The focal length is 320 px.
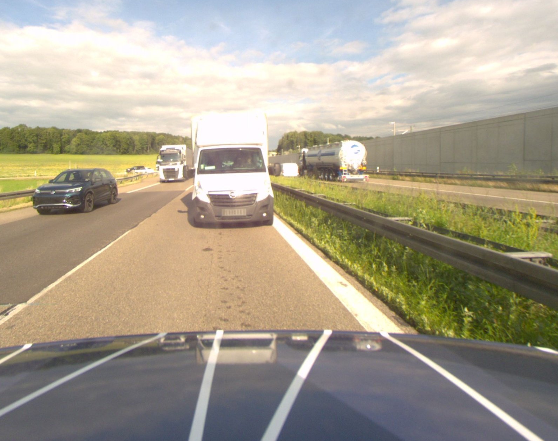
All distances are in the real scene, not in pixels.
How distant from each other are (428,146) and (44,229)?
4252 cm

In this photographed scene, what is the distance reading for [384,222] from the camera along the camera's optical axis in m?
6.00

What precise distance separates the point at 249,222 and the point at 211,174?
1583 millimetres

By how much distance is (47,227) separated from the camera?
8.49 meters

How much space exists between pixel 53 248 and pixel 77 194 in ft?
14.7

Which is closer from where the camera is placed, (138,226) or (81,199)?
(138,226)

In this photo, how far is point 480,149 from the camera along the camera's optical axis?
34.4m

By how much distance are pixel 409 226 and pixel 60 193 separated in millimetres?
10238

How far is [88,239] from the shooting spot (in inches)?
278

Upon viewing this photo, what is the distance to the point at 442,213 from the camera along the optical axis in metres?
6.67

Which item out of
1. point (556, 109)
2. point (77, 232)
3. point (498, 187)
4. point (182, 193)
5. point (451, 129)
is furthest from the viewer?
point (451, 129)

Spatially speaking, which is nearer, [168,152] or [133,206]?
[133,206]

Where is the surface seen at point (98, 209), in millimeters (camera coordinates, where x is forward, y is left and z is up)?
(12161, 7484, 344)

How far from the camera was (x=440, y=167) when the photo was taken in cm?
4019

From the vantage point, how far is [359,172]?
28.3 meters

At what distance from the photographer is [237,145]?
8.75 m

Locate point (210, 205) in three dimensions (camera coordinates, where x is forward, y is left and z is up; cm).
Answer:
(730, 164, 35)

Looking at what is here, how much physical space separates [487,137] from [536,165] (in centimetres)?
532

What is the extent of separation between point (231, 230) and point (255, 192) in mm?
1241

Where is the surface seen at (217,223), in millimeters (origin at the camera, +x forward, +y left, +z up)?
(7688, 1528, -82)

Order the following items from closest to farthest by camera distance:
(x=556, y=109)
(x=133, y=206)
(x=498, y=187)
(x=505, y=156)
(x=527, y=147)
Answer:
(x=133, y=206) < (x=498, y=187) < (x=556, y=109) < (x=527, y=147) < (x=505, y=156)

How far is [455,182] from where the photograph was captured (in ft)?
93.8

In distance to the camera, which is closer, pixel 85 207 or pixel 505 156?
pixel 85 207
